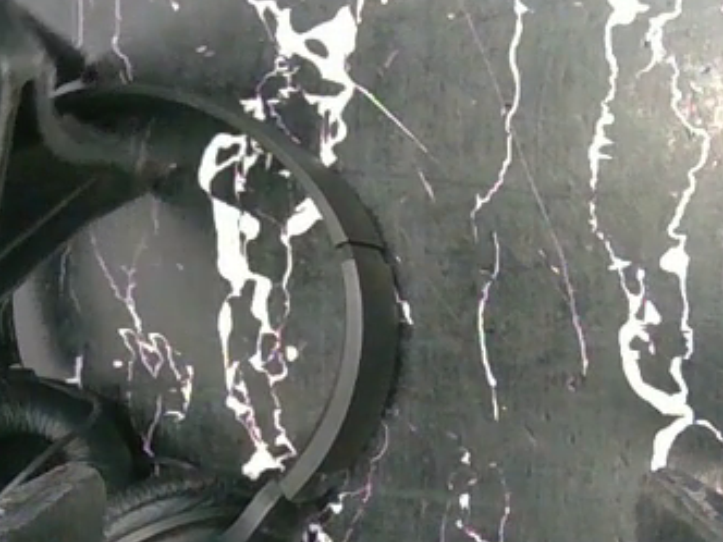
I'd like the distance from the camera to the surface at (314, 486). Roughly is fine.
Answer: 276 mm
The surface at (7, 462) is less than 500 mm from camera, true?
Answer: yep
How far back from the lens is the surface at (325, 183)? Roughly is fine.
Answer: 290 mm
I want to know how far the surface at (231, 375) is from the camera. Roughly is fine.
Answer: 317 mm
Depth to the surface at (606, 336), please. Roughly is fine.
Answer: 259 mm
Please report the distance between the lens and the surface at (440, 188). Roughly is fine.
Answer: 281 mm
How far is the surface at (103, 55) from me, looking through this camera? Roughly is fine.
Answer: 338 mm
